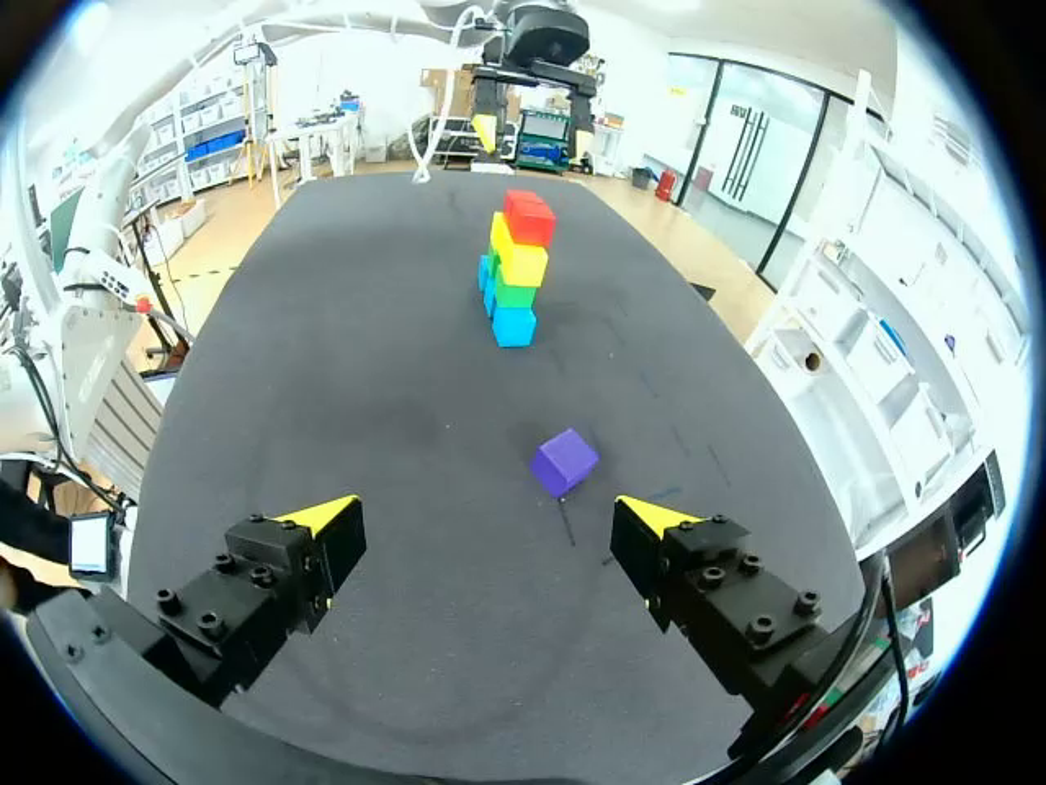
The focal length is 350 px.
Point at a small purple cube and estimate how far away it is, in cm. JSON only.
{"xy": [564, 458], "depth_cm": 21.1}
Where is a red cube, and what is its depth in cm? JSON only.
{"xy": [531, 219], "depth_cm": 25.4}
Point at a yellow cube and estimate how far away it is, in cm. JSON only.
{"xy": [525, 262], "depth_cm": 26.7}
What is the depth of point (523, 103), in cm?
314.1
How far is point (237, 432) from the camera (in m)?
0.213
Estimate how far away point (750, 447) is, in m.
0.272
